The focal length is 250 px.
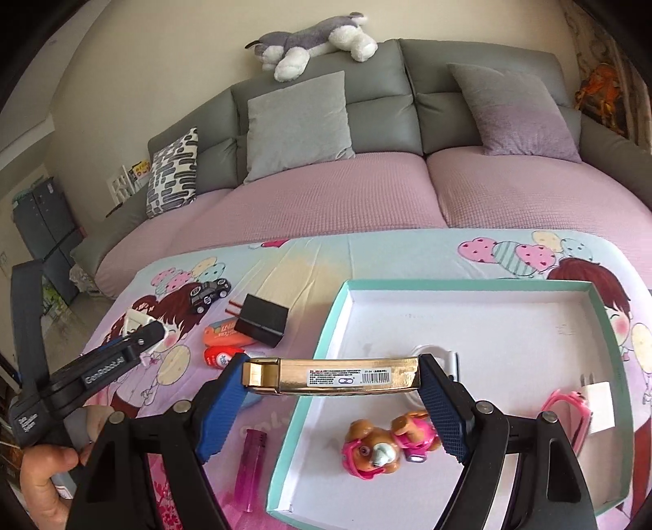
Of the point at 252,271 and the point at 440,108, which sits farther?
the point at 440,108

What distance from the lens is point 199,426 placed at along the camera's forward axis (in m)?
0.063

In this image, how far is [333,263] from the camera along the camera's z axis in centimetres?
34.1

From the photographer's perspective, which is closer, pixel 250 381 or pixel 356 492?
pixel 250 381

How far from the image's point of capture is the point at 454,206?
0.434 m

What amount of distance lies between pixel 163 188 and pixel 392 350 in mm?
1217

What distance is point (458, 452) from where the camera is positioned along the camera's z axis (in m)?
0.062

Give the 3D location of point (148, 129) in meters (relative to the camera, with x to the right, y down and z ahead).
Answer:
(-1.284, -1.119, 1.148)

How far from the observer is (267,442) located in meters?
0.189

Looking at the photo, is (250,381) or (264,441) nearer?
(250,381)

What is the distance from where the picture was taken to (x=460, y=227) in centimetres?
39.8

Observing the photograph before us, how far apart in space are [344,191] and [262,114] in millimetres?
551

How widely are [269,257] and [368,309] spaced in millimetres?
203

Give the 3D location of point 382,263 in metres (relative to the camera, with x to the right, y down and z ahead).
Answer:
(0.067, -0.032, 0.316)

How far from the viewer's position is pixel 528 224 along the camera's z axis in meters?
0.330

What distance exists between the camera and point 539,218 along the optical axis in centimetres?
32.1

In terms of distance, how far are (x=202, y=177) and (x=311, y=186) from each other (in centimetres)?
74.2

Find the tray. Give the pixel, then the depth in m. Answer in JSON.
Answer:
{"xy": [326, 338], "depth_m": 0.225}
